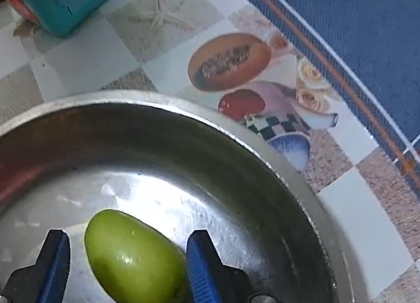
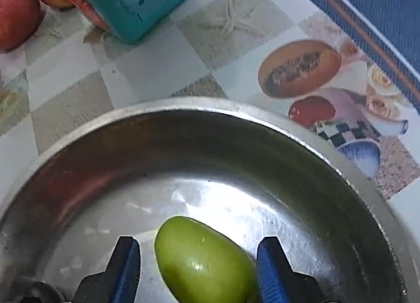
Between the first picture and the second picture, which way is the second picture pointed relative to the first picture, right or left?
left
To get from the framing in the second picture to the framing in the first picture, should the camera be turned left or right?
right
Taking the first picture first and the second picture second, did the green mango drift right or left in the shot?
right
